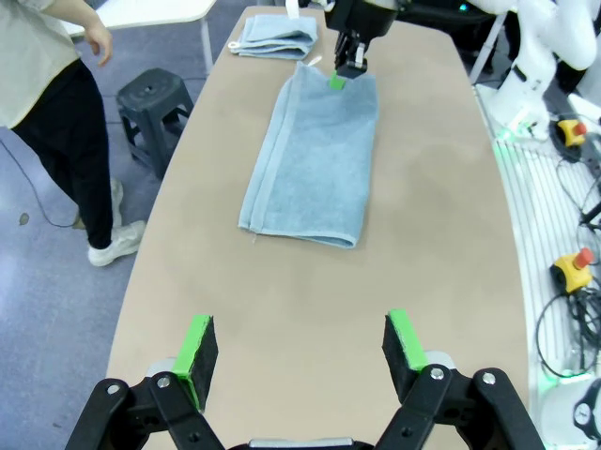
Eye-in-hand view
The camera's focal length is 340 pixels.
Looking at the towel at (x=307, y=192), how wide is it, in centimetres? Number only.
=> 18.1
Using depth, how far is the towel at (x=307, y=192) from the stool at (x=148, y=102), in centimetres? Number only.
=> 107.4
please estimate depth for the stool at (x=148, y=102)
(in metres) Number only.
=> 1.241
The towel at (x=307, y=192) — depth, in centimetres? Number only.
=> 51.4
